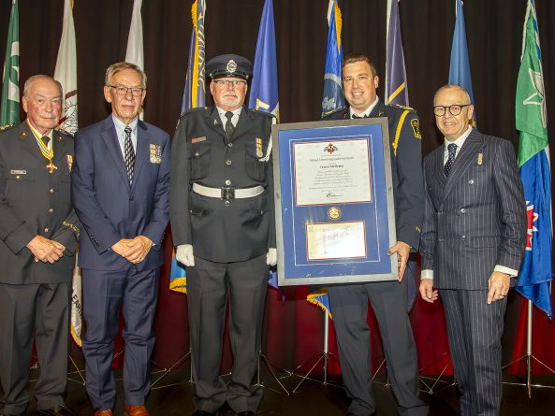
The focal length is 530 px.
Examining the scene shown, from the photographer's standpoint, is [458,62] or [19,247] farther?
[458,62]

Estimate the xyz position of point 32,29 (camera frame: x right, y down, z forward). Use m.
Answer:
(-1.96, -1.43, 4.21)

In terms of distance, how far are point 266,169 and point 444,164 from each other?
0.95m

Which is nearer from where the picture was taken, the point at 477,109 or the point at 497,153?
the point at 497,153

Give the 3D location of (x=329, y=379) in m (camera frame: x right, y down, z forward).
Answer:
(0.38, 1.25, 3.92)

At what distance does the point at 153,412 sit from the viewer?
317 centimetres

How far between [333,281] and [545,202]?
5.99ft

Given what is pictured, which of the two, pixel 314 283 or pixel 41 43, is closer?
pixel 314 283

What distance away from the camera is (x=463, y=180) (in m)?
2.67

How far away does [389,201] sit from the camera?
2.77 metres

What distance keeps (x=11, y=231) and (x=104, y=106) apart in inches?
65.2

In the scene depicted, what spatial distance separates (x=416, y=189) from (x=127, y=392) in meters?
1.94

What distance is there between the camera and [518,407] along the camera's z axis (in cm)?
338

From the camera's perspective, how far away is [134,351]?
294cm

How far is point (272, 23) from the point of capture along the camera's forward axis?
12.8ft

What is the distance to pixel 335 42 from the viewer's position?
3.87 m

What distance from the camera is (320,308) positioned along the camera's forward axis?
4.10 meters

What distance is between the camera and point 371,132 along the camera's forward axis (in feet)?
9.23

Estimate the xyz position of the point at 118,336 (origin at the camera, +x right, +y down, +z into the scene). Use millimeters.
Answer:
(-1254, 1010, 4174)

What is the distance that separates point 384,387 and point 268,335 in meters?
0.93

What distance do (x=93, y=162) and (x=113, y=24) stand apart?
5.96 feet
